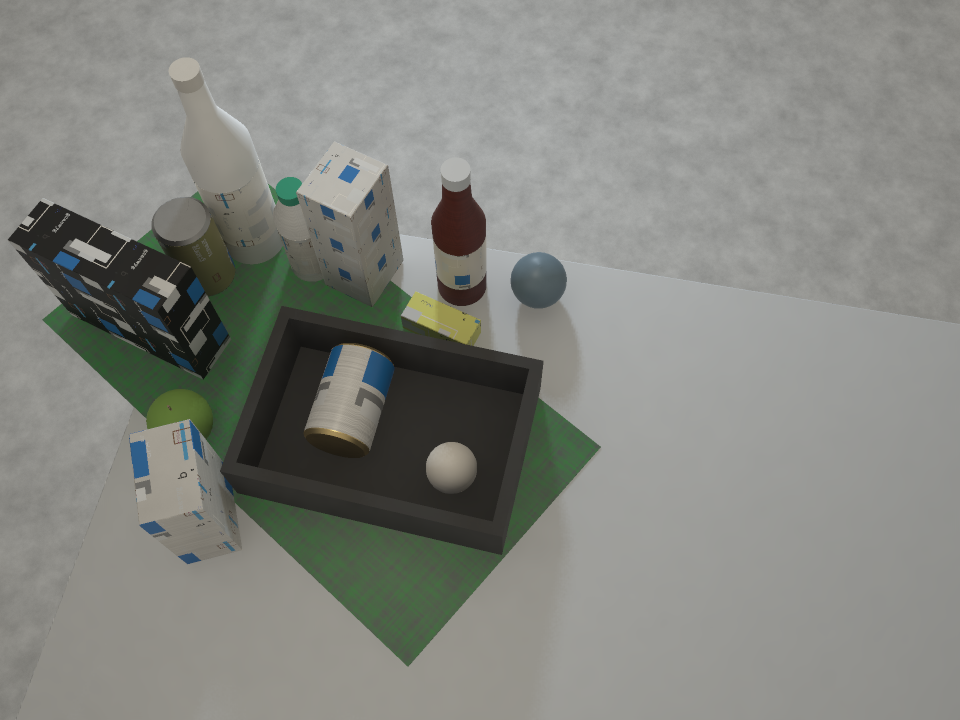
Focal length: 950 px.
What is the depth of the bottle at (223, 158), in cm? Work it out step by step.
Real size ≈ 7.3 cm
Edges: (191, 174), (253, 145)
Size in the image = √((253 − 191)² + (174 − 145)²) = 68 px
Depth = focal length × real size / size in the image = 950 × 7.3 / 68 = 102.0 cm
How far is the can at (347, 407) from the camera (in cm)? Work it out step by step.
Real size ≈ 12.3 cm
Edges: (332, 453), (368, 346)
Size in the image = √((368 − 332)² + (453 − 346)²) = 113 px
Depth = focal length × real size / size in the image = 950 × 12.3 / 113 = 103.4 cm
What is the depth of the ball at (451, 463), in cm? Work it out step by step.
Real size ≈ 5.4 cm
Edges: (451, 442), (451, 493)
Size in the image = 493 − 442 = 51 px
Depth = focal length × real size / size in the image = 950 × 5.4 / 51 = 100.6 cm
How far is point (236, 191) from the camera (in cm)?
104.1
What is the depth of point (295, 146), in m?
2.261
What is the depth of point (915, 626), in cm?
97.8
